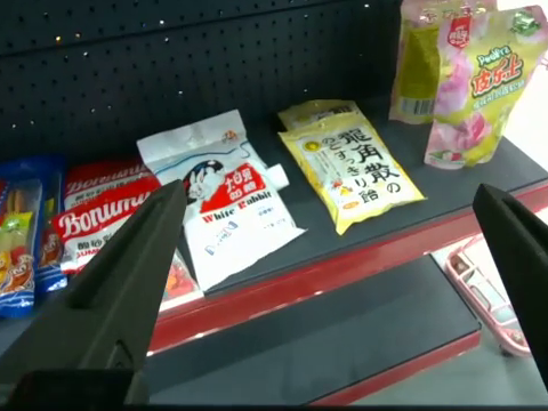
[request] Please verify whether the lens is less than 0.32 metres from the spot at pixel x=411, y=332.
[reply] No.
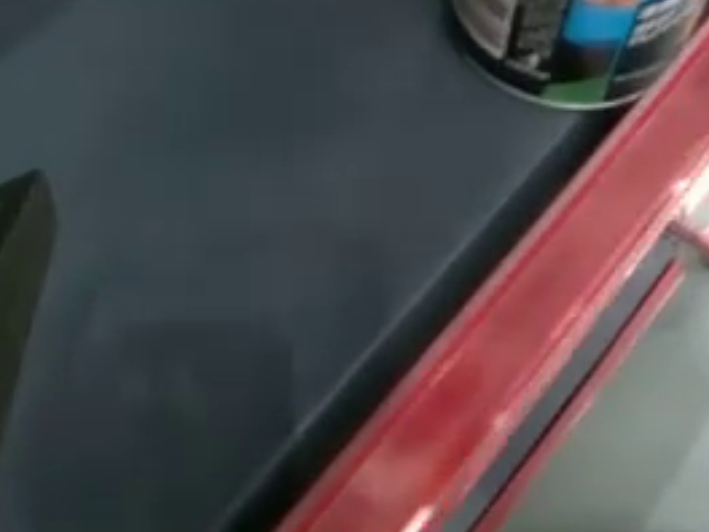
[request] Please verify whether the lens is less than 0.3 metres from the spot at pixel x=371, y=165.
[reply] Yes.
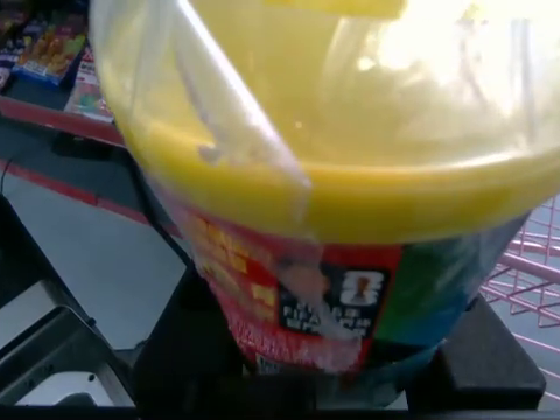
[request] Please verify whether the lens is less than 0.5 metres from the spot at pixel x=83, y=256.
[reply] No.
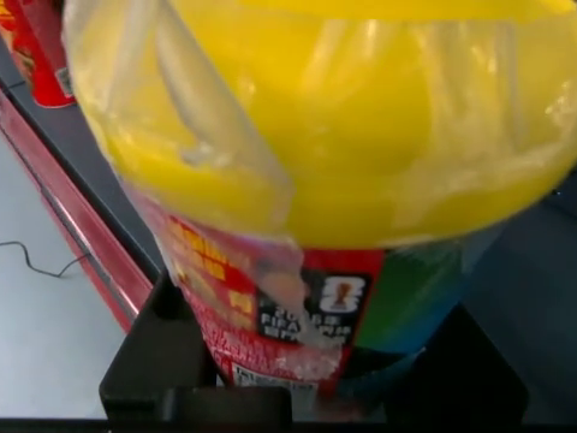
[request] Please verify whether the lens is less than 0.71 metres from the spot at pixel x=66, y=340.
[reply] No.
